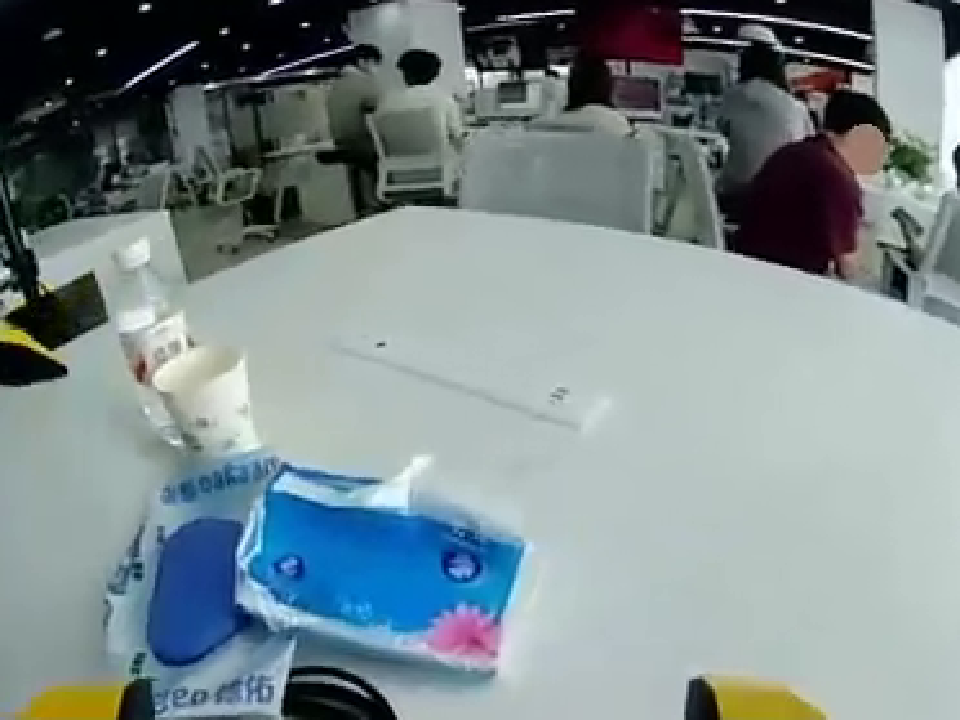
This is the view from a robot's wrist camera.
width (the blue tissue pack seen at (370, 563)) = 9.2 cm
range the blue tissue pack seen at (370, 563) to the paper cup seen at (197, 383) = 22.3 cm
the blue tissue pack seen at (370, 563) tip-to-tip length = 14.0 cm
camera-to-blue tissue pack seen at (370, 563) distance = 26.8 cm
